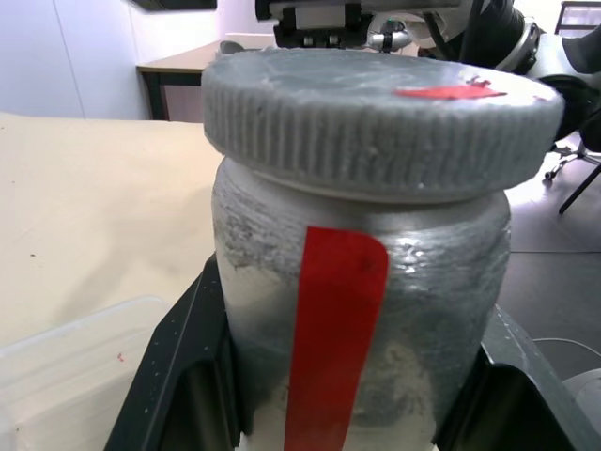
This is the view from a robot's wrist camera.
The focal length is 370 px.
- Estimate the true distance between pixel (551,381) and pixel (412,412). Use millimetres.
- 22 mm
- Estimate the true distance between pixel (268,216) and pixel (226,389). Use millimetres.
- 30 mm
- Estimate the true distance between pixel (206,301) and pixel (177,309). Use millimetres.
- 5 mm
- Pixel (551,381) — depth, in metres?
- 0.057 m
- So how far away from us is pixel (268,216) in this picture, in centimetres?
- 5.7 cm
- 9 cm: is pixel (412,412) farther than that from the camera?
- no
